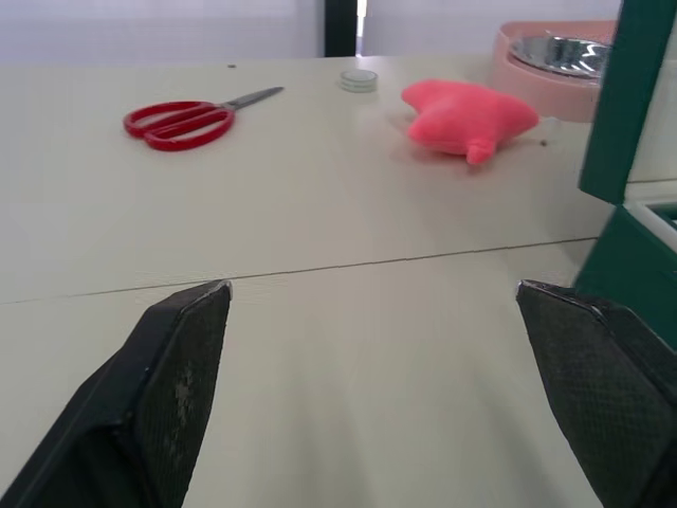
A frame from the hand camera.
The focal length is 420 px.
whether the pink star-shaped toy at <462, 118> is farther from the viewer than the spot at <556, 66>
nope
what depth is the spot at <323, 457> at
around 158 mm
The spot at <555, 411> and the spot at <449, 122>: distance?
around 271 mm
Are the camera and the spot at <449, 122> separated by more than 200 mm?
yep
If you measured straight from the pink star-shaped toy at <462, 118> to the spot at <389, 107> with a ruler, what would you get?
around 129 mm
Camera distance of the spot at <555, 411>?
around 83 mm
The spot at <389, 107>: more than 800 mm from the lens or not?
nope
